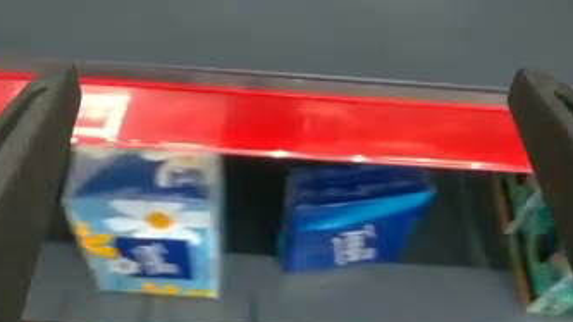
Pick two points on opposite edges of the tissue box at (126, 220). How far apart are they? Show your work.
Real span ≈ 13.9 cm
Opposite edges: (70, 217), (219, 226)
Apparent span = √((219 - 70)² + (226 - 217)²) = 149 px
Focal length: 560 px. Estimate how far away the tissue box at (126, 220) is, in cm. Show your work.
Depth = focal length × real span / apparent span = 560 × 13.9 / 149 = 52.2 cm
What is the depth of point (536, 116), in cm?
11.4
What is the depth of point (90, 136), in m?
0.313
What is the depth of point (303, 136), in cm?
31.0
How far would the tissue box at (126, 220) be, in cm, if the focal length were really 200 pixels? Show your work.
Depth = focal length × real span / apparent span = 200 × 13.9 / 149 = 18.7 cm
